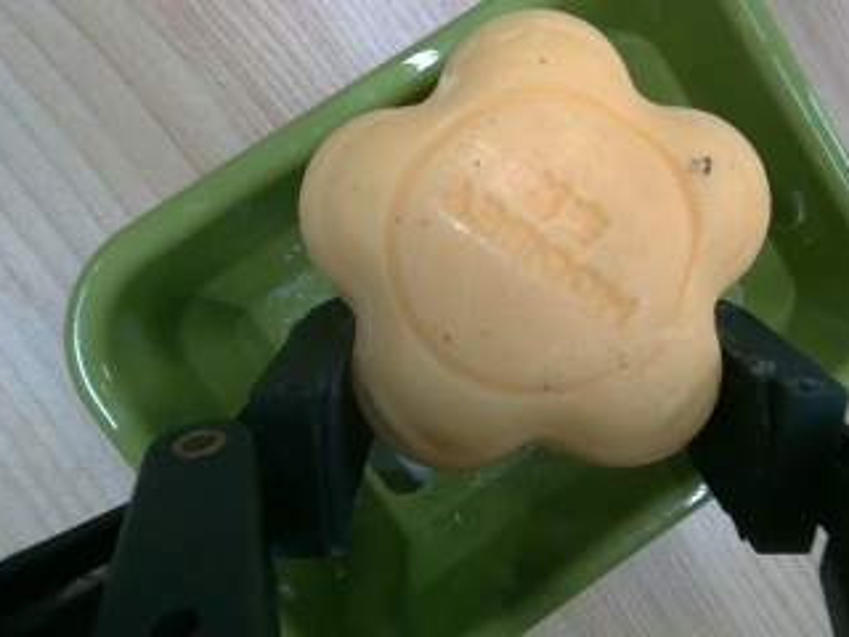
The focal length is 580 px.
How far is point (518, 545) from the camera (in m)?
0.11
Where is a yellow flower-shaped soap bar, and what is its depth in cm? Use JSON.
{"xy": [534, 208], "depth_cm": 6.2}
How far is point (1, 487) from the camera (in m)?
0.12
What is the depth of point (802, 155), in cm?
9.1
